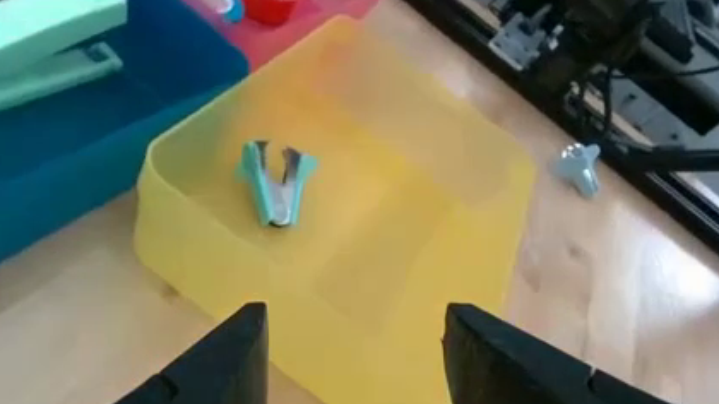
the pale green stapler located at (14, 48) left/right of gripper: left
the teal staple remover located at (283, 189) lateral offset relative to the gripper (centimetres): 2.2 left
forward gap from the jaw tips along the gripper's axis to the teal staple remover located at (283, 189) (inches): 9.1
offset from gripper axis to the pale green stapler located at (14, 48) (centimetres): 15.7 left / 4.4 up
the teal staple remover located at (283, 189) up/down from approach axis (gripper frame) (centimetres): 4.1 down
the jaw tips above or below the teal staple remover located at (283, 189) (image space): below
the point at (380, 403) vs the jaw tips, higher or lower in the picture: lower
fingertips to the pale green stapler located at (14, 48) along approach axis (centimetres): 19.9
